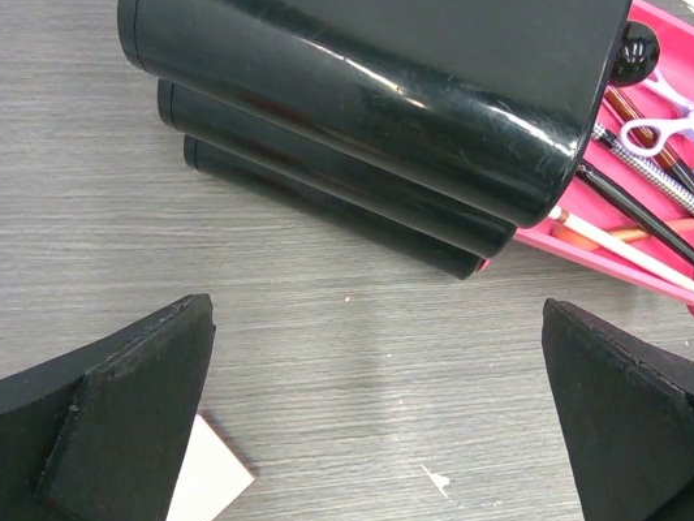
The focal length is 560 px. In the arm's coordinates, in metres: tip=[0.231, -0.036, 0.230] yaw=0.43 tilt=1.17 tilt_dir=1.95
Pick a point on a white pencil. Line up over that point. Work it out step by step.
White pencil: at (594, 233)
Going straight down, the gripper lands at: (340, 368)
Error right in the image ≈ 0.137 m
Error up in the image ≈ 0.069 m
Image right, in the arm's axes = (cos(yaw), sin(yaw)) = (cos(0.43), sin(0.43)) = (0.909, 0.417)
Image up, in the arm's axes = (-sin(yaw), cos(yaw)) = (-0.417, 0.909)
Move = error right × image right + error up × image up = 0.137 × (0.909, 0.417) + 0.069 × (-0.417, 0.909) = (0.096, 0.120) m
Goal = tip + move = (0.231, -0.036) + (0.096, 0.120) = (0.327, 0.084) m
Distance to move = √(0.096² + 0.120²) = 0.154 m
Lined up already (within 0.02 m)? 0.154 ≥ 0.02, so no
